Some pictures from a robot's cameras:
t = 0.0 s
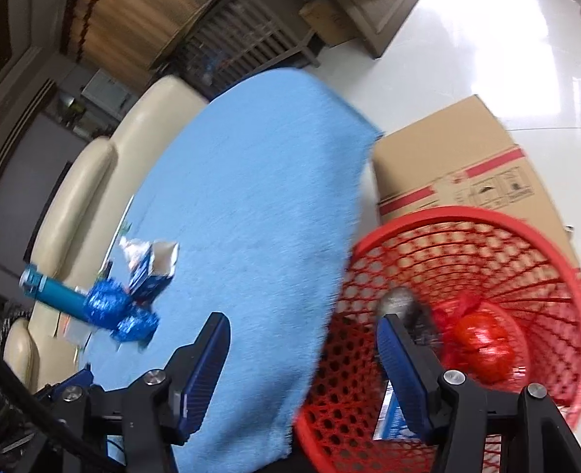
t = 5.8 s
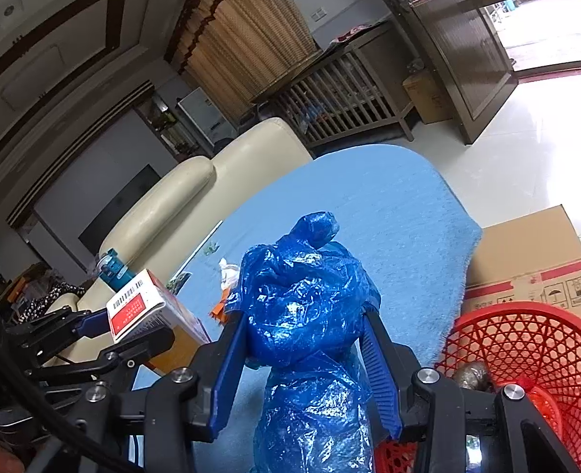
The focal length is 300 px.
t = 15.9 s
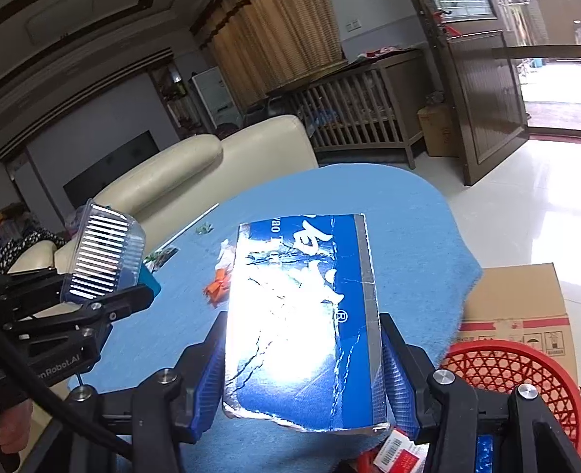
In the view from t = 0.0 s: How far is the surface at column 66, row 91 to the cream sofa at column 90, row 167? about 168.3 inches
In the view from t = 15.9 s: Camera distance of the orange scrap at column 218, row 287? about 19.2 inches
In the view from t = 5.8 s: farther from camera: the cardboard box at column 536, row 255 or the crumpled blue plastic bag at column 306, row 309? the cardboard box
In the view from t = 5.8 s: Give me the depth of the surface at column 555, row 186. about 33.4 inches
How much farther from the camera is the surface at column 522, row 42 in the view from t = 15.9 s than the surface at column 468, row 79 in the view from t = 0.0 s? 19.9 inches
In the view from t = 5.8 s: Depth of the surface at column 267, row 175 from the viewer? about 44.9 inches
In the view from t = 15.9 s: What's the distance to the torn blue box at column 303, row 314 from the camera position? about 4.2 inches
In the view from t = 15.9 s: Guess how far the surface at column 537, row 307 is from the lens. about 14.4 inches
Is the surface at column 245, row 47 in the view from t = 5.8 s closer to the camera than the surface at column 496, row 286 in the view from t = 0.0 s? no
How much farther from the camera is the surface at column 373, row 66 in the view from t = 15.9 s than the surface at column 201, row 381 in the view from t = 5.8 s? 66.6 inches
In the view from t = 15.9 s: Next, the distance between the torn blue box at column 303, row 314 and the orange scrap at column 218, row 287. about 16.0 inches
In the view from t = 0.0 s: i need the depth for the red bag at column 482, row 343 about 8.5 inches
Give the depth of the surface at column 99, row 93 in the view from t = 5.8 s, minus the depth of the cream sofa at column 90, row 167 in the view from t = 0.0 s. 109.7 inches
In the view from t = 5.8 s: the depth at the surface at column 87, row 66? about 115.5 inches
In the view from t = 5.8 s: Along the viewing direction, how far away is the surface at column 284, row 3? about 91.3 inches
